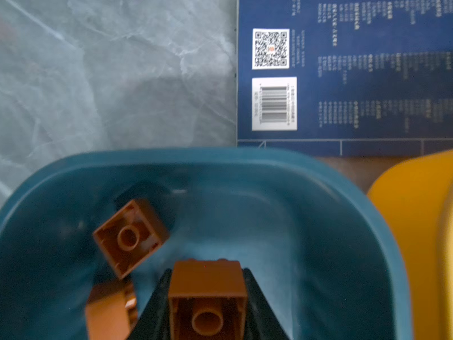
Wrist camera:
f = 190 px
- the dark blue printed card seen at [360, 74] distance (gripper tips) (inches): 6
- the dark teal tub seen at [183, 156] side relative to gripper (left/right): left
- camera depth of the dark teal tub seen at [183, 156] (inches): 3
